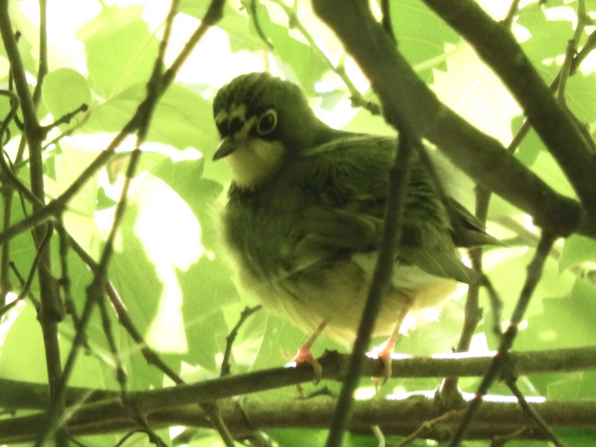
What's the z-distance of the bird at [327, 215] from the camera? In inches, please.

13 inches

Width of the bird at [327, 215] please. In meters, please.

0.06 meters

